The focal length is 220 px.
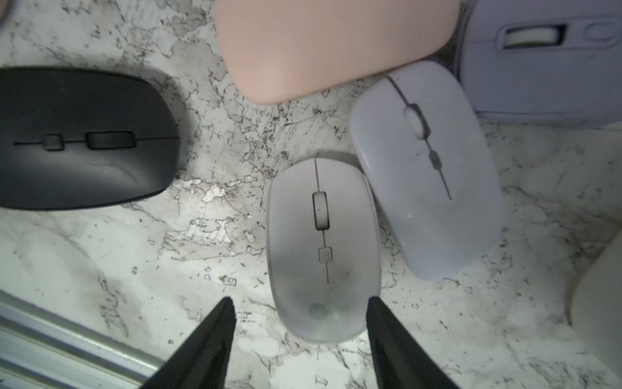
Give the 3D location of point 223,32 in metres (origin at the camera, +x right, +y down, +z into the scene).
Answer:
(-0.035, -0.064, 0.095)

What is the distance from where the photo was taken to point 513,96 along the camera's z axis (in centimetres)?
9.6

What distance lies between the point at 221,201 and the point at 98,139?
0.058m

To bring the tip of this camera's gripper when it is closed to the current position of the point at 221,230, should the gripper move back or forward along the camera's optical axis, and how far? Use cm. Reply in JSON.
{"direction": "forward", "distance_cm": 3.3}

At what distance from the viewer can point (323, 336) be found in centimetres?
10.1

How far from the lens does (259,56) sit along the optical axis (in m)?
0.095

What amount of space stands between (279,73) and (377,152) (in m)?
0.056

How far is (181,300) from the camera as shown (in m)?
0.135

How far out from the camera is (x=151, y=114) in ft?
0.331

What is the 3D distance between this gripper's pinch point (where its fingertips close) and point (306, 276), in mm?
14

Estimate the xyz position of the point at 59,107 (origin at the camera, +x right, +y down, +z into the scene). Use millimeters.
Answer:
(-99, -31, 88)

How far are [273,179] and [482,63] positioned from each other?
110 mm

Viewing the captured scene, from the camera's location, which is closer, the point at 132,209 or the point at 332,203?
the point at 332,203

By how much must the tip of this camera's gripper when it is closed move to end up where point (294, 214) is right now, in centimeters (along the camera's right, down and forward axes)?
(-0.5, -4.0, 0.7)

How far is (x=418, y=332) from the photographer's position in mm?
143

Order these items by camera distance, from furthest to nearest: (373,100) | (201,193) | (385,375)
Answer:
(201,193)
(373,100)
(385,375)

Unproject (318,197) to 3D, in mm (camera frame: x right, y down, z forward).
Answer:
(7, 3, 103)

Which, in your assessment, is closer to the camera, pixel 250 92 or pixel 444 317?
pixel 250 92

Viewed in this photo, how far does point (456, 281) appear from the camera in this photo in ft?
0.448

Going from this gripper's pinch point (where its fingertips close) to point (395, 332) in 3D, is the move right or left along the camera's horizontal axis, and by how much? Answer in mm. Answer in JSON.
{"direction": "right", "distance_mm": 30}

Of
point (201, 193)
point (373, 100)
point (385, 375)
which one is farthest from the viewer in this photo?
point (201, 193)

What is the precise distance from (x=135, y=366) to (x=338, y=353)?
13.4cm

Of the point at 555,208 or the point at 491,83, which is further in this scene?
the point at 555,208

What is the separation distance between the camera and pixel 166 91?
0.373 feet

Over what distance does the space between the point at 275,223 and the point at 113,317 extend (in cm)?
12.7

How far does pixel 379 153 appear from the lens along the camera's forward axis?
4.04 inches
